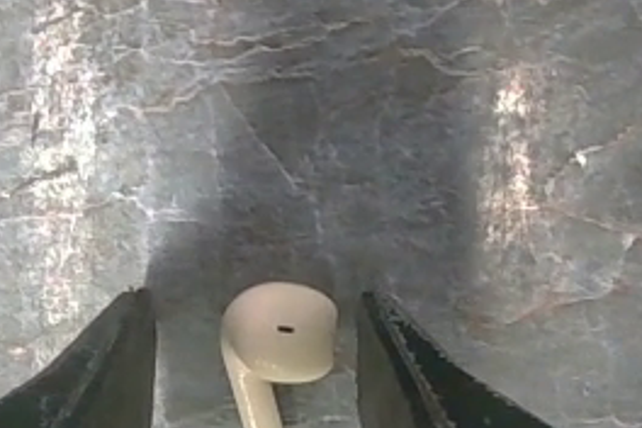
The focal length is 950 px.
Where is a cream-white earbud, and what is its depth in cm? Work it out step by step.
Location: (280, 327)
Edge pixels: (229, 373), (327, 373)
Size in pixels = 327 - 229 = 98 px
Actual size ≈ 1.5 cm
Distance = focal length * actual size / size in pixels = 950 * 1.5 / 98 = 14.5 cm
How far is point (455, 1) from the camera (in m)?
0.140
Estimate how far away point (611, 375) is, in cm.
15.2
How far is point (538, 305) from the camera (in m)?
0.150
